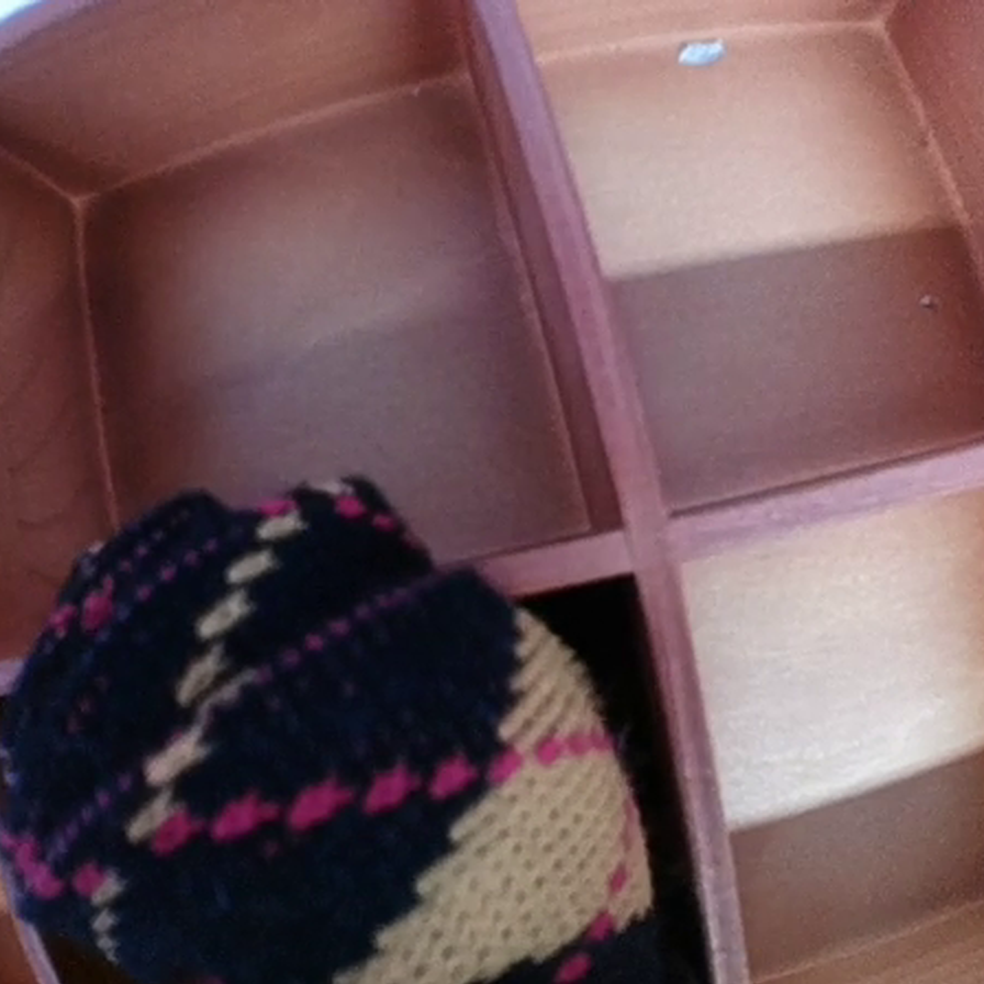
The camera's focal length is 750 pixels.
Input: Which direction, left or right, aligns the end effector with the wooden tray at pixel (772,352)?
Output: For the wooden tray at pixel (772,352), it's right.
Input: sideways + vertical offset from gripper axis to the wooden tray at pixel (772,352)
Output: Move 48 millimeters right and 62 millimeters up.
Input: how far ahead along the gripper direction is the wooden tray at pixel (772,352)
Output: 52 millimeters along the approach axis.
